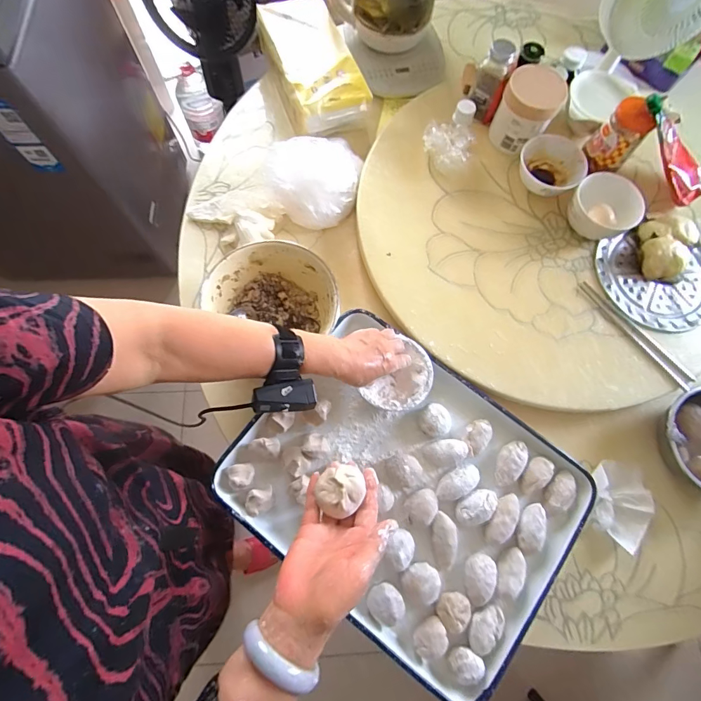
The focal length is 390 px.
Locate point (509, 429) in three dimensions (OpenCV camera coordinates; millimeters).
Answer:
(249, 123, 607)

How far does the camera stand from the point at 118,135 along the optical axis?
148.8cm

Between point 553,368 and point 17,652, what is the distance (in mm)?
645

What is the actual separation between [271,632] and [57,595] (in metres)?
0.172

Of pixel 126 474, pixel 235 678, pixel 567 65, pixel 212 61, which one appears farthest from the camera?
pixel 212 61

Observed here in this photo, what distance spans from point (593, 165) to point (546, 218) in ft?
0.415

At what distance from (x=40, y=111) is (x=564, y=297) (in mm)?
1077

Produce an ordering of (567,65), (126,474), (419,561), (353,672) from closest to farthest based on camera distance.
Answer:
(126,474) < (419,561) < (567,65) < (353,672)

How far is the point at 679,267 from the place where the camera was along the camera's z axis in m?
0.637

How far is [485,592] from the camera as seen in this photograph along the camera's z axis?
20.67 inches

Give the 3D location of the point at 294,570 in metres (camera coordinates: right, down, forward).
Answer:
(-0.050, 0.196, 0.346)

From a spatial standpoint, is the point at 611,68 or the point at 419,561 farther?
the point at 611,68

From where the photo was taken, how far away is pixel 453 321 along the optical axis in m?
0.624

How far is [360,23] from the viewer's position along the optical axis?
2.604 feet

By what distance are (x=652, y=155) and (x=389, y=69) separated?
0.539 meters

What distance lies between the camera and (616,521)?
576 millimetres

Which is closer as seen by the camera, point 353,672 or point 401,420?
point 401,420

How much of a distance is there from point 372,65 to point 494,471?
32.38 inches

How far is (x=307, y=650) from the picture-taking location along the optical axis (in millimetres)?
306

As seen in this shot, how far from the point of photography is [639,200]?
0.619 meters

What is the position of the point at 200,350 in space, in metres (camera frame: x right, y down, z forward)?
(-0.147, 0.000, 0.378)

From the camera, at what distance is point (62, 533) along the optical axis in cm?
22.5

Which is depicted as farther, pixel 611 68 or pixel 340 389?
pixel 611 68
